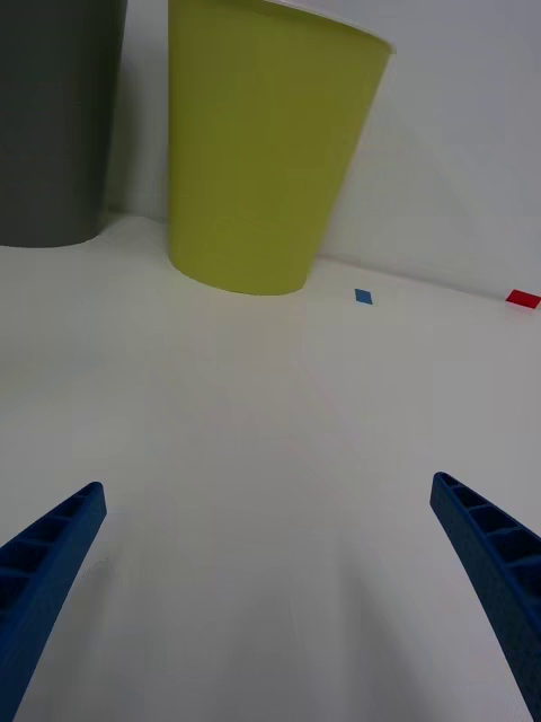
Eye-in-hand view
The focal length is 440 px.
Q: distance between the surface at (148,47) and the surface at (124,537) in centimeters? 51.0 cm
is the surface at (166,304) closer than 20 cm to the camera No
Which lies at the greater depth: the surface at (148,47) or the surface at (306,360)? The surface at (148,47)
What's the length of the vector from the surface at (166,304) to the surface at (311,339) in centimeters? 13.2 cm
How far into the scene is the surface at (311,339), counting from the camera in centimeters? 39.5 cm
